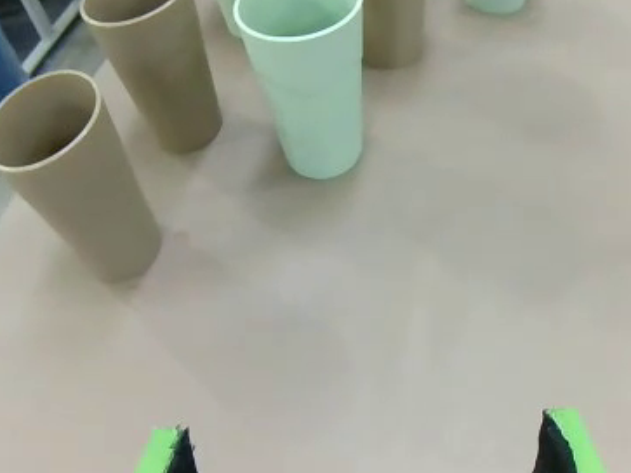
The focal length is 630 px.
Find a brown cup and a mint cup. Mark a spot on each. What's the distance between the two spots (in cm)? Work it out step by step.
Brown cup: at (167, 53), depth ≈ 45.8 cm
Mint cup: at (298, 16), depth ≈ 46.0 cm
Offset across the image ≈ 10.3 cm
Depth offset = 46.0 - 45.8 = 0.2 cm
Straight-line distance = sqrt(offset across the image^2 + depth offset^2) = sqrt(10.3^2 + 0.2^2) = 10.3 cm
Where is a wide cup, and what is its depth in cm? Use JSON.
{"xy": [117, 235], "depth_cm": 44.9}
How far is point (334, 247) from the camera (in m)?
0.489
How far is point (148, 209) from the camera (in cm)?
48.5
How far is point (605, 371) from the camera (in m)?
0.406
